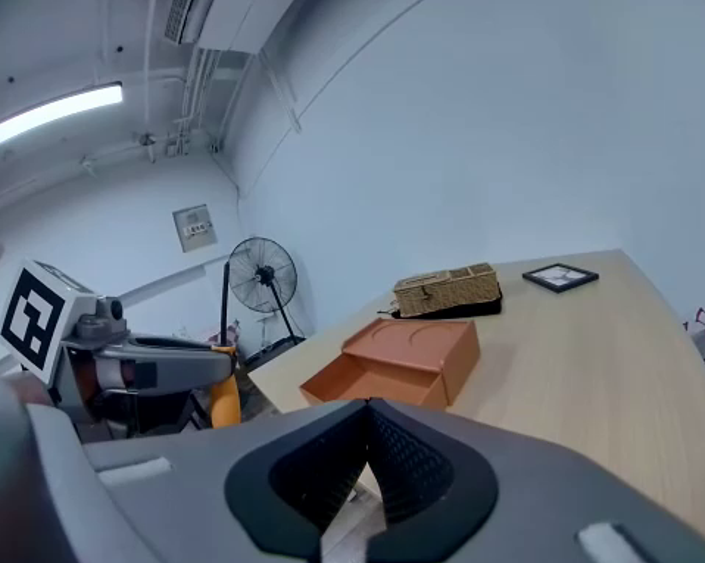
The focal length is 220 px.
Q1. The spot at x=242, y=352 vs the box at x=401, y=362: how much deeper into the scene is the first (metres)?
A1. 2.39 m.

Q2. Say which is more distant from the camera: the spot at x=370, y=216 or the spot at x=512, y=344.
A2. The spot at x=370, y=216.

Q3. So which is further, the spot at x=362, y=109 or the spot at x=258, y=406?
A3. The spot at x=258, y=406.

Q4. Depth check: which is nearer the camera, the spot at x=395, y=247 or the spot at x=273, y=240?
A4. The spot at x=395, y=247.

